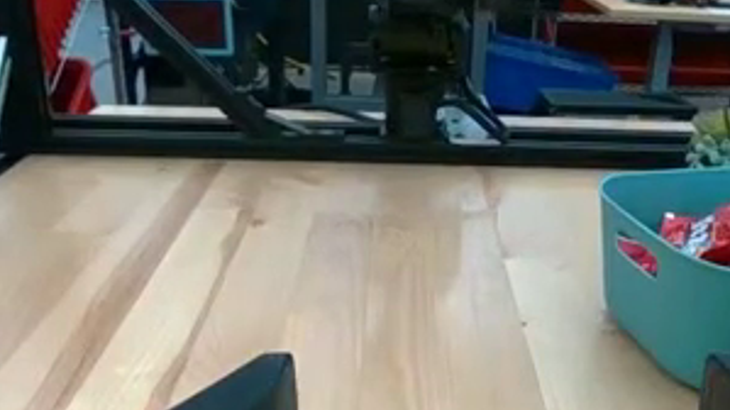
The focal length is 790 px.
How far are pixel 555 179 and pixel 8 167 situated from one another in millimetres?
501

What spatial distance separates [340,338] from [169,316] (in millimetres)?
105

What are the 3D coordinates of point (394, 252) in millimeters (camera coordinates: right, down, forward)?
(22, 35, 569)

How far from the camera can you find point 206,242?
583mm

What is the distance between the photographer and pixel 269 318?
47.6cm

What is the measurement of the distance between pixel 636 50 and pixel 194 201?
9.468 ft

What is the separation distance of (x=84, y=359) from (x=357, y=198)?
295 millimetres

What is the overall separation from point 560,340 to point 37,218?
406 mm

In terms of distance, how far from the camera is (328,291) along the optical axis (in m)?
0.509

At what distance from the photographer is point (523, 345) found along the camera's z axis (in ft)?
1.468

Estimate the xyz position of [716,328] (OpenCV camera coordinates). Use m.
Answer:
(0.175, 0.061, 0.376)

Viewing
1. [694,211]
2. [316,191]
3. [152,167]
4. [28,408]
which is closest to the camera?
[28,408]

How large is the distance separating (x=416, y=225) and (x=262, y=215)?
12.2 centimetres

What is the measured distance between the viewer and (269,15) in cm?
281.4

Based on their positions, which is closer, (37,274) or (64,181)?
(37,274)

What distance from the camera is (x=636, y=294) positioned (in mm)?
429

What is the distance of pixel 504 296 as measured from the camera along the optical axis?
0.507 metres

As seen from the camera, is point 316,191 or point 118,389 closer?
point 118,389

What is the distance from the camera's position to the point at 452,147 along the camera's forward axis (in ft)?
2.491

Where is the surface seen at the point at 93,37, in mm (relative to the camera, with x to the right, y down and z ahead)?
(-772, -475, 2358)

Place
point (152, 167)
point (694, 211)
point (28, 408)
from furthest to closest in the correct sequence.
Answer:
point (152, 167) > point (694, 211) > point (28, 408)

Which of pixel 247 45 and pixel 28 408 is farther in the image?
pixel 247 45

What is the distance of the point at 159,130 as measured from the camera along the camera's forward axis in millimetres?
811
